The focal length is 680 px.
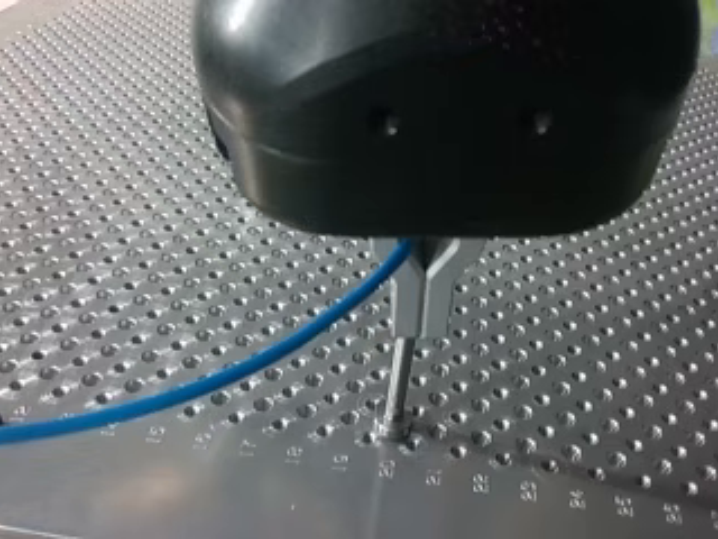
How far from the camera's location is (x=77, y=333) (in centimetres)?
33.8

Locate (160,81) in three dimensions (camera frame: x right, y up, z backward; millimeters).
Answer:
(-171, 162, -599)

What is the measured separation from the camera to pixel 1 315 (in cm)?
34.5

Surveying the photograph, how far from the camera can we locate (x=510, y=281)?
40.2 centimetres

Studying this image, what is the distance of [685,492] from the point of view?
11.34 inches

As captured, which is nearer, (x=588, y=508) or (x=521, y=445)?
(x=588, y=508)

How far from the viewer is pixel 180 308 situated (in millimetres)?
365

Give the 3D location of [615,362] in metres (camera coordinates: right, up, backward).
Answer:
(0.133, -0.048, -0.351)

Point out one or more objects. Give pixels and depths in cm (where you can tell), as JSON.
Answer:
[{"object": "blue cable", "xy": [223, 376]}, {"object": "thin post", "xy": [400, 389], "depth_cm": 28.8}]

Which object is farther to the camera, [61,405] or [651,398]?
[651,398]

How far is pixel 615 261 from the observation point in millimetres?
427

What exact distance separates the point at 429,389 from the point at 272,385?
0.075m

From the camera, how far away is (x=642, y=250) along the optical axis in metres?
0.441

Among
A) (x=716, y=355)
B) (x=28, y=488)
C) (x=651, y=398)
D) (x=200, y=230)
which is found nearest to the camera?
(x=28, y=488)

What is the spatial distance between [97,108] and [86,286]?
0.768 ft

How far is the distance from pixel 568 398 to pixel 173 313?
0.204m

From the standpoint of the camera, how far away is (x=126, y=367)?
1.064 ft

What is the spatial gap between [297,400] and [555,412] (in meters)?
0.122
